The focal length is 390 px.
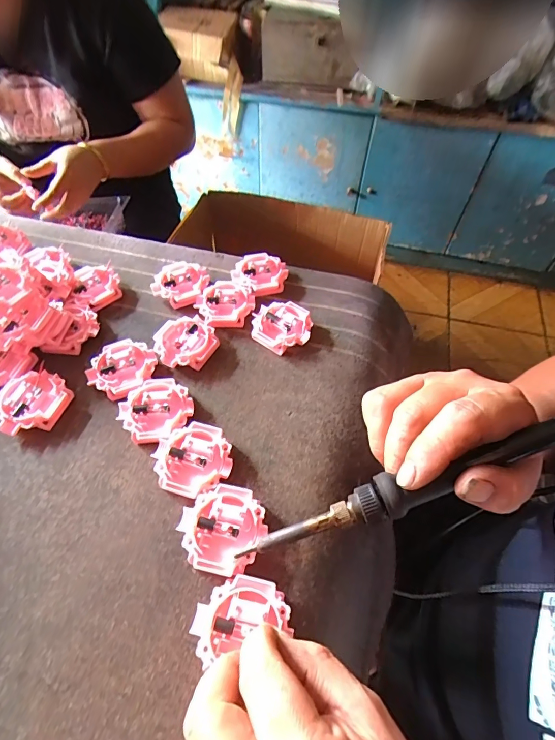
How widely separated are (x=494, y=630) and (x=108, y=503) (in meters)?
0.301

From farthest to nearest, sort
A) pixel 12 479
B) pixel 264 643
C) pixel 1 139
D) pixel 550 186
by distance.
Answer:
pixel 550 186 > pixel 1 139 > pixel 12 479 > pixel 264 643

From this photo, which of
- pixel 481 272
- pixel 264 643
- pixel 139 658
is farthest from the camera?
pixel 481 272

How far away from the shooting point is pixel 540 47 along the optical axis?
1017 mm

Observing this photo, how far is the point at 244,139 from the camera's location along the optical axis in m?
1.187

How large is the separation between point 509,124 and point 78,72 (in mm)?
1062

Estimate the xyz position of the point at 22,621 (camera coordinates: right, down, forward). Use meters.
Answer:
(-0.151, 0.149, 0.228)

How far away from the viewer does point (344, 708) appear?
0.173 metres

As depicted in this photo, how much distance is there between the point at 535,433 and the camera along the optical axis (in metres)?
0.198

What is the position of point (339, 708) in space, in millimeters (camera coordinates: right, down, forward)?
(28, 154, 175)

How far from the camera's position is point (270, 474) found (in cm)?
27.9

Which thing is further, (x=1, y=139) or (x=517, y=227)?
(x=517, y=227)

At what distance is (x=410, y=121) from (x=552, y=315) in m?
0.779

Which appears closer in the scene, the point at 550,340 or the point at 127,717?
the point at 127,717

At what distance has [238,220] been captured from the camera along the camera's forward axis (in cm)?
85.1

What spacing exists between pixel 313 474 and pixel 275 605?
0.087 meters

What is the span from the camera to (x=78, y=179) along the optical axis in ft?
2.299

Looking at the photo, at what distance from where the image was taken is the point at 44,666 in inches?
8.51

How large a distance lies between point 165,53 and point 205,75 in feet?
1.457

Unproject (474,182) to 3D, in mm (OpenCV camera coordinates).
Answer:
(598, -569, 1171)

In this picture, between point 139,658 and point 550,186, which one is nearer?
point 139,658

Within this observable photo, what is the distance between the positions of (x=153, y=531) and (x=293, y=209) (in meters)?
0.701

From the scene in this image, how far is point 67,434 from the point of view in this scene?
0.977 feet
